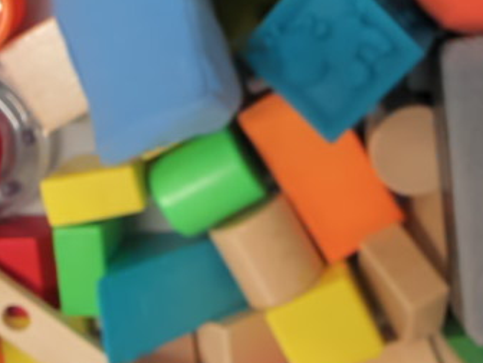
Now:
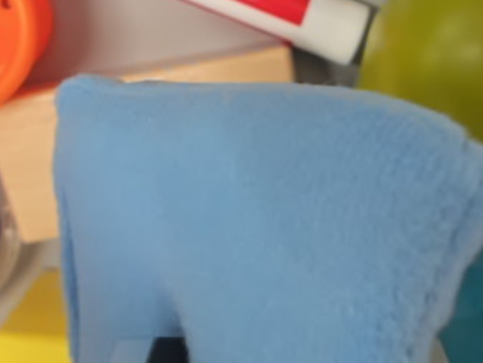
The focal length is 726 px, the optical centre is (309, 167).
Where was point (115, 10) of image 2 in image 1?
out of view
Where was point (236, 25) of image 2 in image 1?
out of view
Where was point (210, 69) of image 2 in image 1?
out of view
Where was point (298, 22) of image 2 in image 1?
out of view
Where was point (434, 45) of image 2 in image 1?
out of view
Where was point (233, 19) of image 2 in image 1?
out of view
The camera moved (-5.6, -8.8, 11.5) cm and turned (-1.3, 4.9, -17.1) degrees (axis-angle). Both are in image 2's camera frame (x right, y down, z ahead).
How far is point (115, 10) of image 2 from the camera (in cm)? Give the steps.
Same point in image 1: out of view, so can't triangulate
Depth ≈ 22.0 cm
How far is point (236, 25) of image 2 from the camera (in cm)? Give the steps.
Same point in image 1: out of view, so can't triangulate
Depth ≈ 22.1 cm
